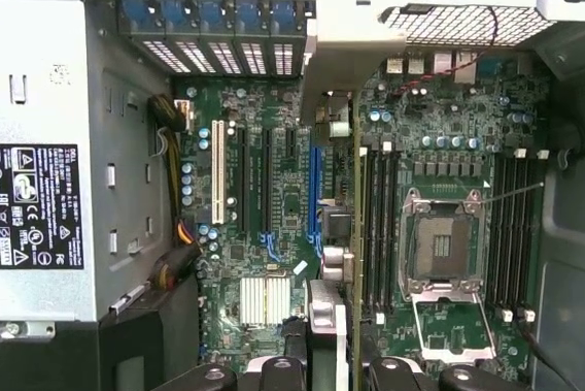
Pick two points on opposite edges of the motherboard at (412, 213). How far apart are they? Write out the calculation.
True size: about 31.9 cm
Endpoints: (181, 207), (539, 217)
Size in the image = sqrt((539 - 181)^2 + (217 - 207)^2) = 358 px
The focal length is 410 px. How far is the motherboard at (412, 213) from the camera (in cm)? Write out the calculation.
Depth = focal length * true size / size in the image = 410 * 31.9 / 358 = 36.5 cm
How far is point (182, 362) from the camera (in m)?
0.297
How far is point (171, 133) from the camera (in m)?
0.318
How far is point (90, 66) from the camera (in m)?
0.203
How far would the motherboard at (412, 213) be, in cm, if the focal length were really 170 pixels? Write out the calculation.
Depth = focal length * true size / size in the image = 170 * 31.9 / 358 = 15.1 cm
